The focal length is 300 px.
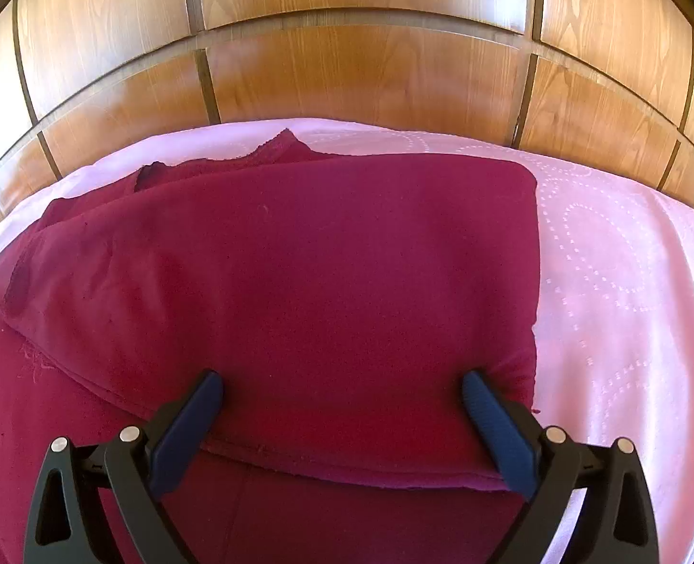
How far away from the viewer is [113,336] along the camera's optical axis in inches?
4.67

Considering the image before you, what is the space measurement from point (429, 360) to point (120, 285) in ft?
0.538

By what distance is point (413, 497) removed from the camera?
80 mm

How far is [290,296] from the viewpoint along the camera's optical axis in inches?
4.85

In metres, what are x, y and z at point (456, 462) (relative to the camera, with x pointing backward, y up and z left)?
(-0.082, -0.060, -0.037)

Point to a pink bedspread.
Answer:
(628, 278)

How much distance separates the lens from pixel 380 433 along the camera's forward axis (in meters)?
0.093

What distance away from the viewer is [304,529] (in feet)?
0.243

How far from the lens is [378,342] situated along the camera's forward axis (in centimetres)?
11.3

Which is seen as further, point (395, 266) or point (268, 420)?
point (395, 266)

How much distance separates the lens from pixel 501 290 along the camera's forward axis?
0.116 meters

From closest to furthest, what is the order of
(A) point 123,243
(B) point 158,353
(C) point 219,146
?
1. (B) point 158,353
2. (A) point 123,243
3. (C) point 219,146

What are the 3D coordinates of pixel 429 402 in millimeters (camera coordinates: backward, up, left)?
(-101, -44, -31)

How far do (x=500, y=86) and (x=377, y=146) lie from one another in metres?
0.197

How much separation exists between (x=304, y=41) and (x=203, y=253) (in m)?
0.292

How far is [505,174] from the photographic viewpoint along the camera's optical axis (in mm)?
145

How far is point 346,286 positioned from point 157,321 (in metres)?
0.092

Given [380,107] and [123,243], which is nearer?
[123,243]
